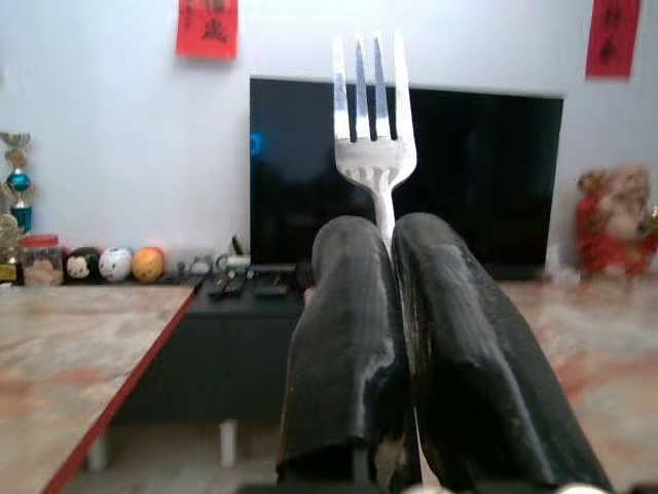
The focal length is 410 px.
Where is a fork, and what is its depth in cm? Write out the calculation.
Location: (377, 165)
Edges: (334, 146), (413, 139)
Size in pixels = √((413 − 334)² + (146 − 139)²) = 79 px
Physical size ≈ 2.3 cm
Depth = focal length × physical size / size in pixels = 410 × 2.3 / 79 = 11.9 cm
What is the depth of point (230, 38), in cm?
139.9
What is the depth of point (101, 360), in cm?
51.2
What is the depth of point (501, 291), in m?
0.071
